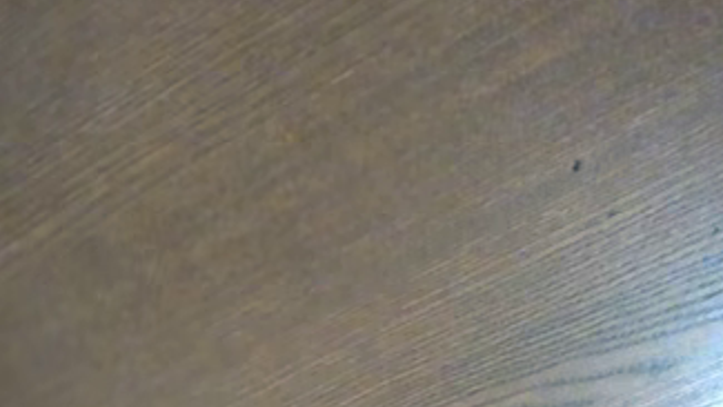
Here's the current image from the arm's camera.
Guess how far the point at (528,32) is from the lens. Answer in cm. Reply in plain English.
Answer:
Somewhere near 29.6 cm.
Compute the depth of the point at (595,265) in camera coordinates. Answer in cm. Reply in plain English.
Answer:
Around 30.1 cm.
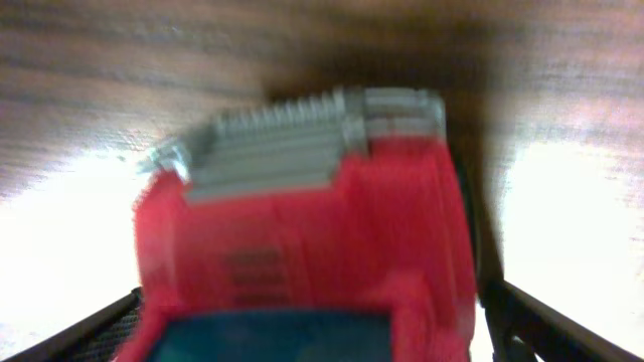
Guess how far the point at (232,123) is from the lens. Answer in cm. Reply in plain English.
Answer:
Somewhere near 8.2 cm.
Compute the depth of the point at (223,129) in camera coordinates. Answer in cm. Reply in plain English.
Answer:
Around 8.2 cm.
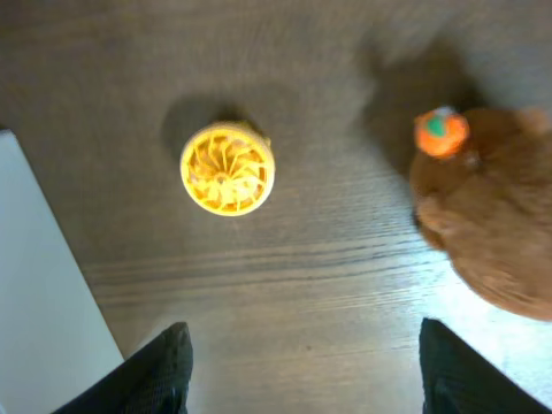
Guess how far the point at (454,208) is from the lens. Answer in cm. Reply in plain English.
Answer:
Somewhere near 17.5 cm.
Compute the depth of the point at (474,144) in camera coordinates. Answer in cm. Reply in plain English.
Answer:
Around 17.2 cm.
